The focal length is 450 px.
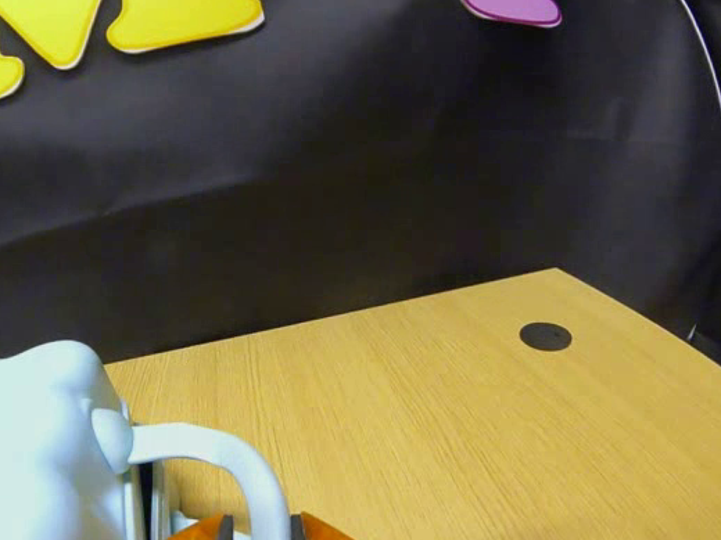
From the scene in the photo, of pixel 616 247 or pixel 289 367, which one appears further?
pixel 616 247

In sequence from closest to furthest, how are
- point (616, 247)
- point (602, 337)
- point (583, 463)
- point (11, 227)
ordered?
point (583, 463)
point (11, 227)
point (602, 337)
point (616, 247)

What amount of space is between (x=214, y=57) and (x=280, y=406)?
35.3cm

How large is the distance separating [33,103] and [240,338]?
0.347 meters

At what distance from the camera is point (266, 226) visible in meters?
0.408

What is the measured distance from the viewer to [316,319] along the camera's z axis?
1.523 feet

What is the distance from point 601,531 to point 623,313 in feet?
1.037

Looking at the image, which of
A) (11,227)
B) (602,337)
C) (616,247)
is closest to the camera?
(11,227)

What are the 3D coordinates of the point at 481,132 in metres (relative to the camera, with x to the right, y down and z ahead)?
(0.133, -0.167, 0.437)

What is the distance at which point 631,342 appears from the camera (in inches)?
15.21

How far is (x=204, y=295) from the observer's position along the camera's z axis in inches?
16.30

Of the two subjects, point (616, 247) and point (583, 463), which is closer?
point (583, 463)

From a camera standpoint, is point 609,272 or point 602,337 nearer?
point 602,337

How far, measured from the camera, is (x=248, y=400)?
0.341 meters

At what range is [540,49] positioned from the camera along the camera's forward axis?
421 millimetres

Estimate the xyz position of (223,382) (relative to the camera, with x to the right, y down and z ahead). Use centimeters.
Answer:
(-12.1, 11.4, 36.7)

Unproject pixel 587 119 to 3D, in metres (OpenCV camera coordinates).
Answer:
(0.288, -0.219, 0.468)

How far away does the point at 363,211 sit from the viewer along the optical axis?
0.433 meters

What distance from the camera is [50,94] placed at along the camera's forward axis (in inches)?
11.83

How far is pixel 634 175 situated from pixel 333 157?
1.383 ft

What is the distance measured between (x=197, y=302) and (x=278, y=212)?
0.426 ft

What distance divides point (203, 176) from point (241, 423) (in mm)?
247

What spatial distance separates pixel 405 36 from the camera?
0.379m
